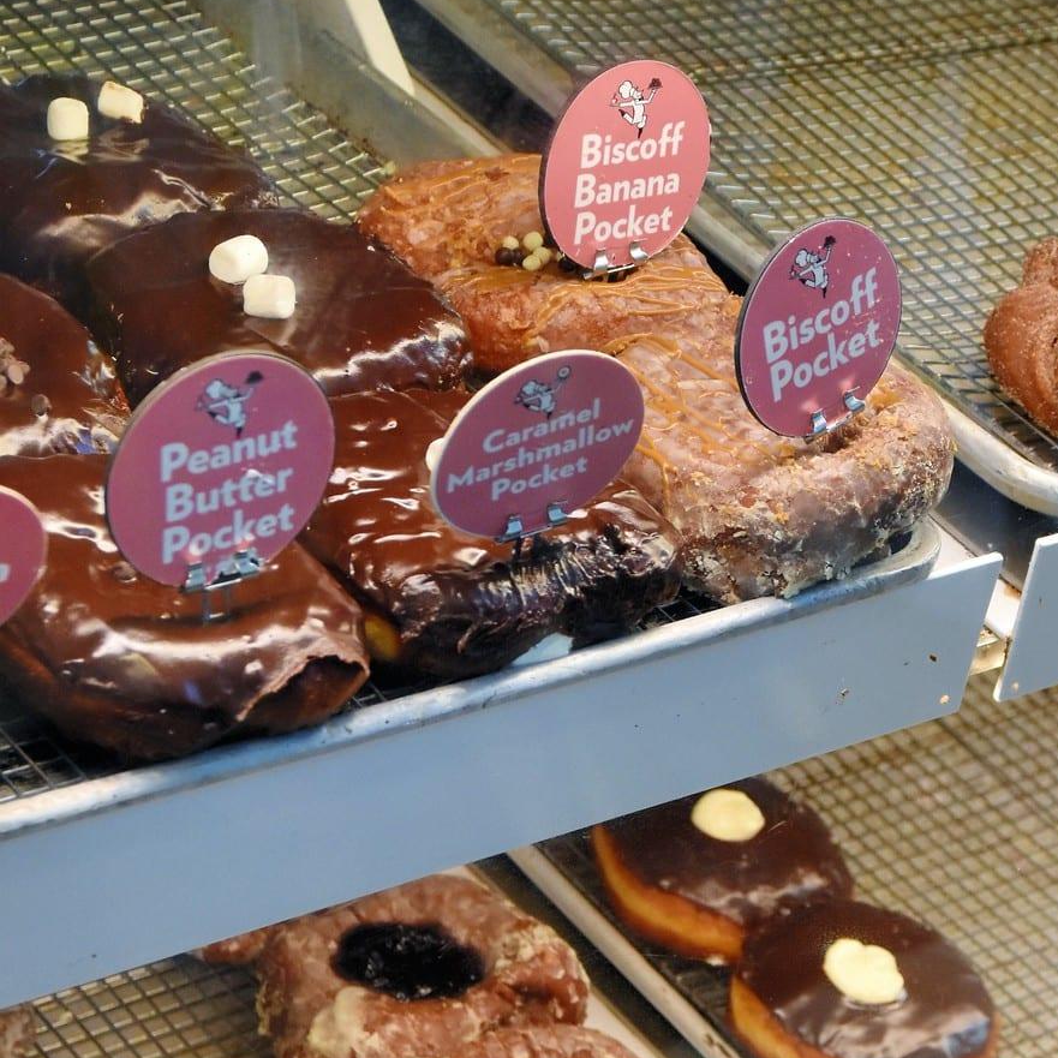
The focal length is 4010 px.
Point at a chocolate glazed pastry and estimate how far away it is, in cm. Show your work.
Location: (323, 322)
Opposite edges: (82, 282), (460, 327)
Size in pixels = √((460 − 82)² + (327 − 282)²) = 381 px
Actual size ≈ 9.7 cm
Distance from the camera = focal length × actual size / size in pixels = 4010 × 9.7 / 381 = 102.1 cm
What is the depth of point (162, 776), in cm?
90.7
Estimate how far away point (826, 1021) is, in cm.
126.4
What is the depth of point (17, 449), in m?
0.954
